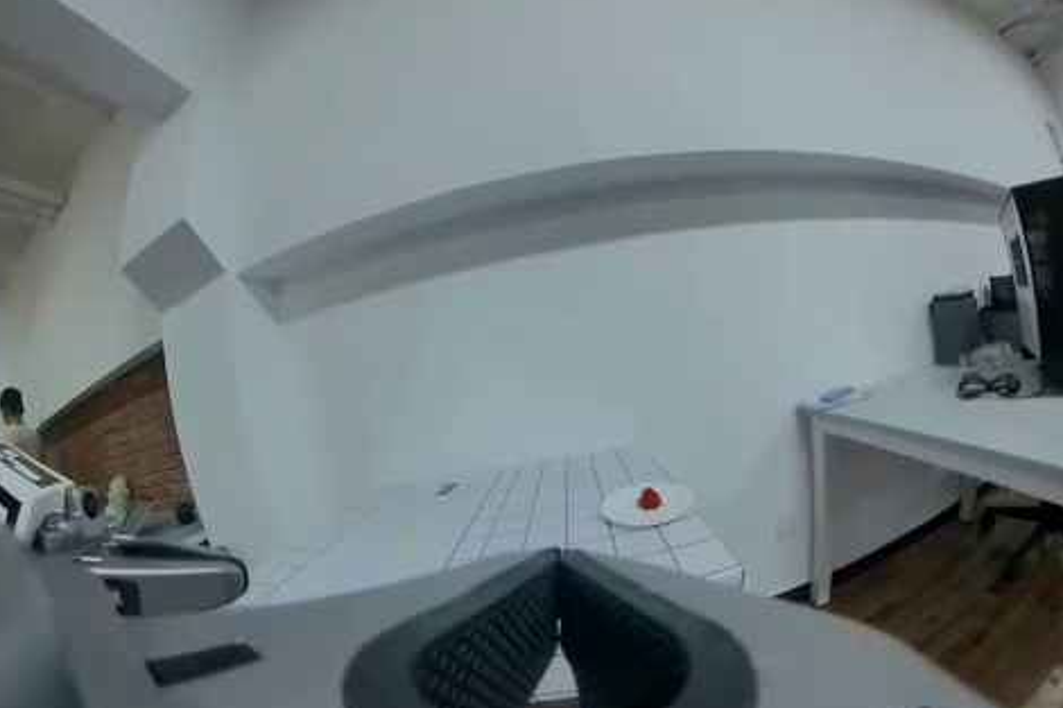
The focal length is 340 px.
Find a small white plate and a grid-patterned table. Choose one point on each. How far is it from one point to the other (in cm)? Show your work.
Small white plate: at (625, 512), depth ≈ 53.3 cm
Grid-patterned table: at (496, 507), depth ≈ 66.1 cm
Difference across the image ≈ 24.2 cm
Depth difference = 66.1 - 53.3 = 12.8 cm
Distance = √(difference across the image² + depth difference²) = √(24.2² + 12.8²) = 27.4 cm
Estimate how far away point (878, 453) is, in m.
0.941
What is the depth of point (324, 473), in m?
0.937
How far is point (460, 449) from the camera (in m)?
0.933
